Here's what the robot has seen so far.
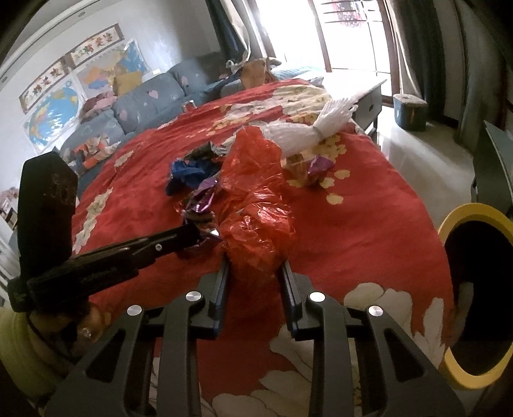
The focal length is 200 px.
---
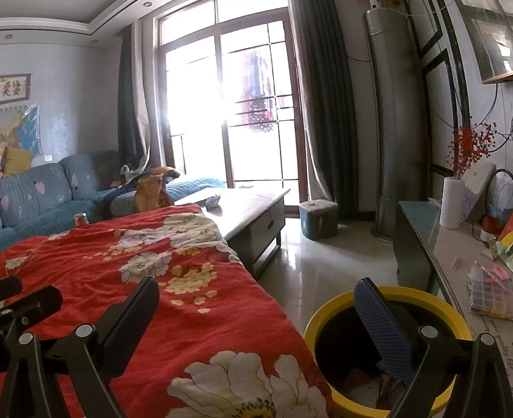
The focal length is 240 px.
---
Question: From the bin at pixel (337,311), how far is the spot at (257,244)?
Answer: 36.6 inches.

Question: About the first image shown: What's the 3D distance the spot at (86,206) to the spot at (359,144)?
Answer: 26.3 inches.

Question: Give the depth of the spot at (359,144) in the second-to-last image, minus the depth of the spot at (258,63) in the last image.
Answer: -79.1 inches.

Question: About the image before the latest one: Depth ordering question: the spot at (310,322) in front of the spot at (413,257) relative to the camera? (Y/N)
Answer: Y.

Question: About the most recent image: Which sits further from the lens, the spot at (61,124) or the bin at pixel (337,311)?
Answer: The spot at (61,124).

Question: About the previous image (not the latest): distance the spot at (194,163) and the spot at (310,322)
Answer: 9.7 inches.

